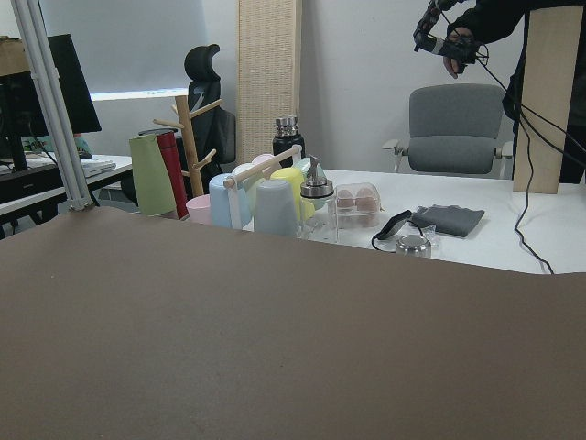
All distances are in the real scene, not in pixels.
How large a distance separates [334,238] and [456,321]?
0.957 feet

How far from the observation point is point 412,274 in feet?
1.658

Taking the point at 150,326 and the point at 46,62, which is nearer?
the point at 150,326

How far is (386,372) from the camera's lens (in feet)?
1.185

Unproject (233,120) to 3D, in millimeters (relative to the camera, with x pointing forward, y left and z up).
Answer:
(2571, 360, 615)

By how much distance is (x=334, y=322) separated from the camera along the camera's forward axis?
0.433 metres

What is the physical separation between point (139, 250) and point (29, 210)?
3.127ft

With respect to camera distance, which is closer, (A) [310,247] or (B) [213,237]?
(A) [310,247]

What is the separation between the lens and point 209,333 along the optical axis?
0.434m

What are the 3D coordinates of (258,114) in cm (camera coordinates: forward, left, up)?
(248.6, 20.4, 63.3)

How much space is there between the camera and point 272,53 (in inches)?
93.02

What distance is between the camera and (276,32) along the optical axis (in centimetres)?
232.1

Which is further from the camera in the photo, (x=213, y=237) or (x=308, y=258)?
(x=213, y=237)

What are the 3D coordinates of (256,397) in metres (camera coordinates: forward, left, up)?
(0.348, 0.030, -0.143)

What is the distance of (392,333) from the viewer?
1.338 ft

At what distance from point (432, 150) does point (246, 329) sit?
1930mm

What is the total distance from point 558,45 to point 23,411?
107.7 centimetres

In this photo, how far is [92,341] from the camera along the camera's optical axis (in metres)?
0.438

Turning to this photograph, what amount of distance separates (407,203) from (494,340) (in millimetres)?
654

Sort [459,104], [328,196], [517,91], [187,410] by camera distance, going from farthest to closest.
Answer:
[459,104]
[517,91]
[328,196]
[187,410]

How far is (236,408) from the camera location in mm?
339

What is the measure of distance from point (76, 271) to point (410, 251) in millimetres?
502

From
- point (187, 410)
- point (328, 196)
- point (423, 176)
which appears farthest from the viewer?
point (423, 176)
